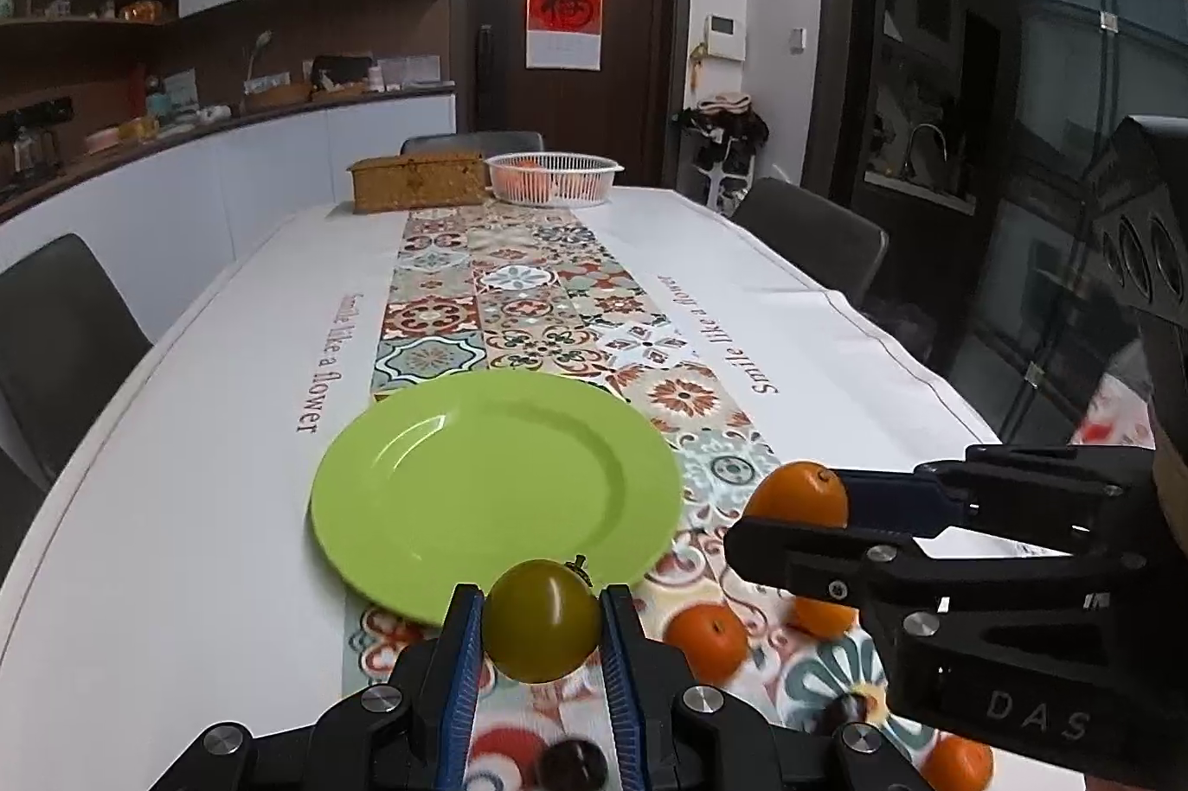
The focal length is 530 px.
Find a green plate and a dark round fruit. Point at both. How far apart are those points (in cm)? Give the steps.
Green plate: pixel (462, 475), depth ≈ 33.1 cm
Dark round fruit: pixel (573, 768), depth ≈ 18.1 cm
Difference across the image ≈ 12.6 cm
Depth difference = 33.1 - 18.1 = 15.0 cm
Distance = √(difference across the image² + depth difference²) = √(12.6² + 15.0²) = 19.6 cm
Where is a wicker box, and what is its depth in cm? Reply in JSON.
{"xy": [409, 179], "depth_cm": 86.8}
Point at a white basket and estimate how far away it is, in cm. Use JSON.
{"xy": [544, 179], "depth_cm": 87.0}
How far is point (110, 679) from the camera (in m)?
0.204
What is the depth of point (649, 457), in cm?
32.7
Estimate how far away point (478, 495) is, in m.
0.318
